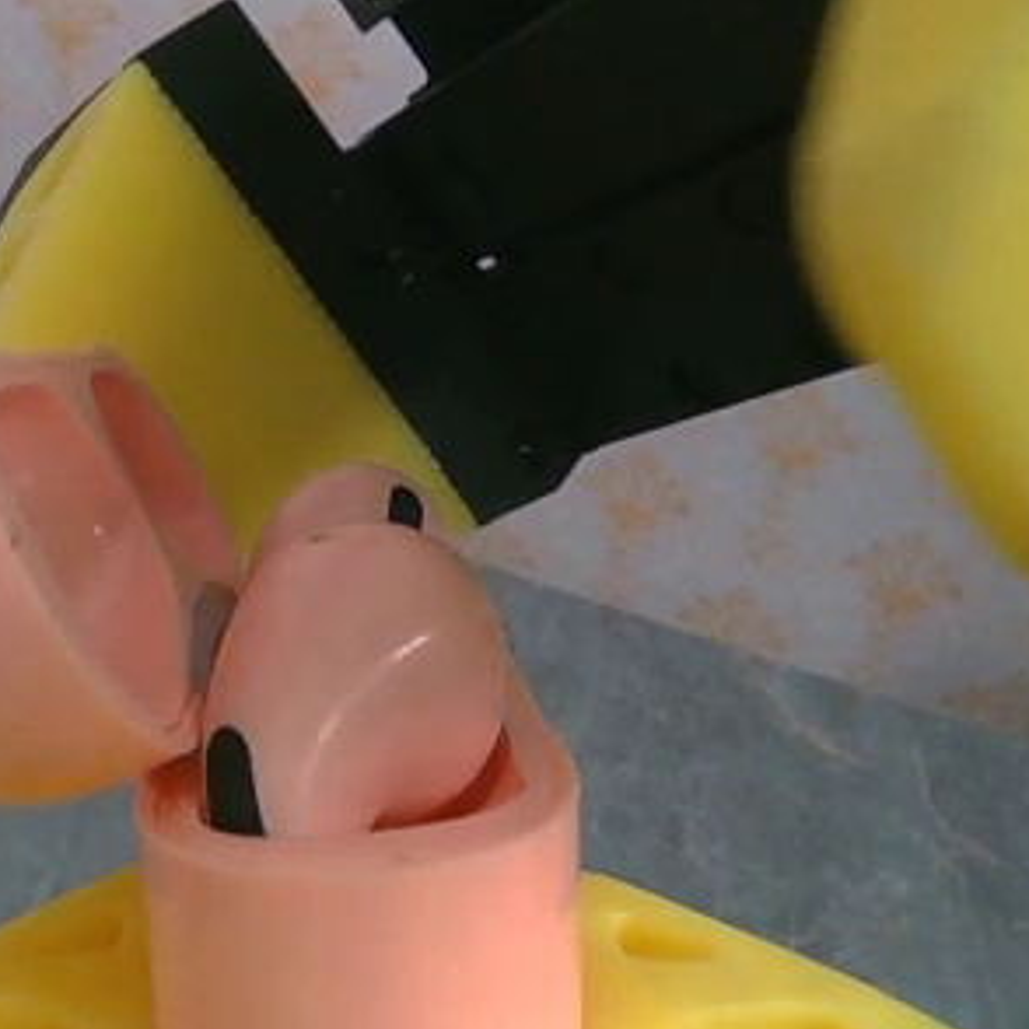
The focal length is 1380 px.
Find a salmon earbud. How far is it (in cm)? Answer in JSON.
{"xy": [355, 694], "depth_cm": 6.3}
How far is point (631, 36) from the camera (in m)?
0.126
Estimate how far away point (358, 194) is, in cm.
14.1
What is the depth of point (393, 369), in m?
0.138
